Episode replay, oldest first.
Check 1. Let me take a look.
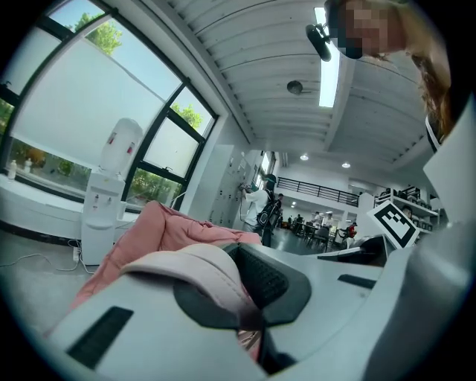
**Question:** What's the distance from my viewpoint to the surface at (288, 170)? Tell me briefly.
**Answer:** Maybe 14.3 feet.

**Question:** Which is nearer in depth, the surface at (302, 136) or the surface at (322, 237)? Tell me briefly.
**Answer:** Closer: the surface at (302, 136)

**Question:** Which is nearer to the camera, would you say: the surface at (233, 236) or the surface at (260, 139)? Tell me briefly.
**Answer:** The surface at (233, 236) sits closer.

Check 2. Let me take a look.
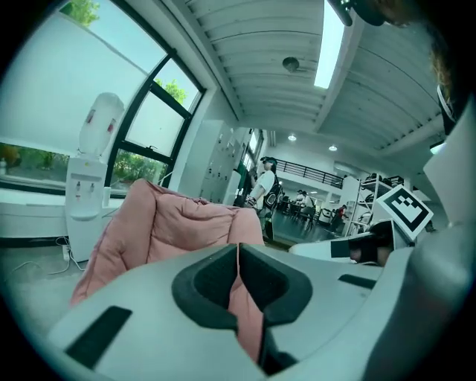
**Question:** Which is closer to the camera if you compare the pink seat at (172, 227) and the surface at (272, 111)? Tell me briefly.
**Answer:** It looks like the pink seat at (172, 227) is nearer.

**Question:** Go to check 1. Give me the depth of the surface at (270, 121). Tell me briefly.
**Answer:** Around 7.8 feet.

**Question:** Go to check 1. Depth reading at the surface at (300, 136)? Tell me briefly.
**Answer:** Looks like 8.2 feet.

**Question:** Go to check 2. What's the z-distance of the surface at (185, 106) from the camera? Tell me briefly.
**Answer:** That's 5.6 feet.

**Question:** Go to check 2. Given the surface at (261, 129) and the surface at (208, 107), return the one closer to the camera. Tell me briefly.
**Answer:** The surface at (208, 107) is nearer.

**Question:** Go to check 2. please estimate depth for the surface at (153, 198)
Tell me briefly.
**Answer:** Estimated at 1.4 feet.

